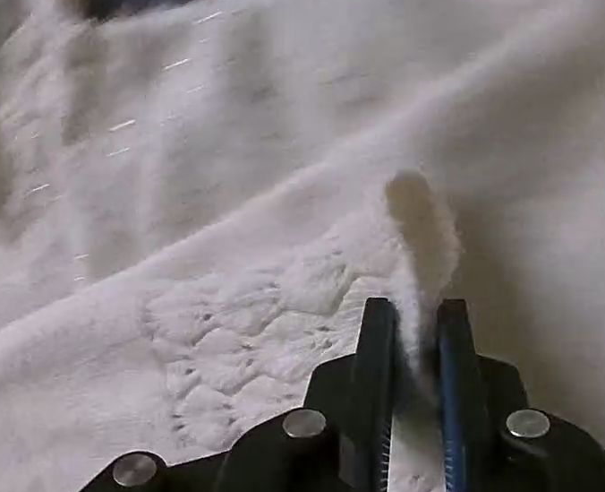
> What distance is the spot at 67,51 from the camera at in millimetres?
230 mm.
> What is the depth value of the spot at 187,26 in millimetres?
199 mm.
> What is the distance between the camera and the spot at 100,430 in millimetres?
229 mm.
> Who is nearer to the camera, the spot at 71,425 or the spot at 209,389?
The spot at 209,389.
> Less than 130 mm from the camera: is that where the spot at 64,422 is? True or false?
False.
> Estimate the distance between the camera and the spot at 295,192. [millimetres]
177 mm.
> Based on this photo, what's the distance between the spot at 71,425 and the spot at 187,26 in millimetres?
185 mm.
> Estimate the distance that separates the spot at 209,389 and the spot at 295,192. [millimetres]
79 mm.
